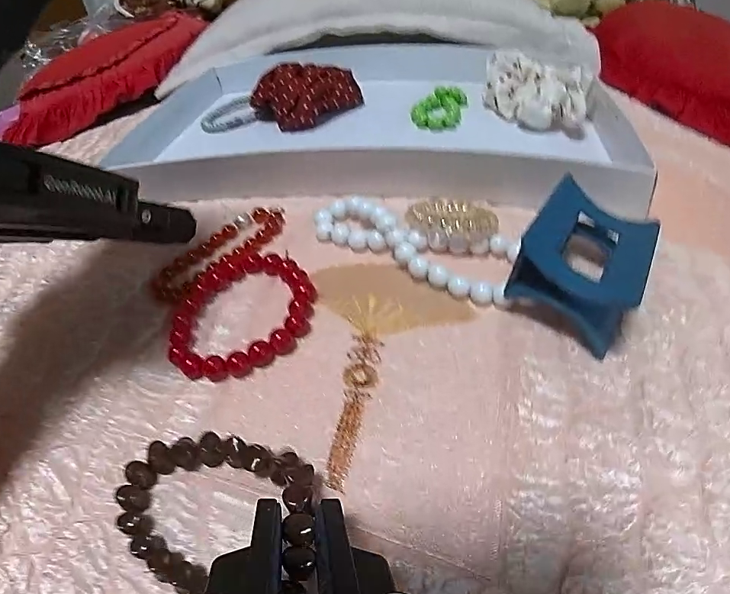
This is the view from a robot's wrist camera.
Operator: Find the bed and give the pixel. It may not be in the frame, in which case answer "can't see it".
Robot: (665,464)
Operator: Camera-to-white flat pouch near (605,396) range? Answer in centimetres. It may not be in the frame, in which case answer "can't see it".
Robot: can't see it
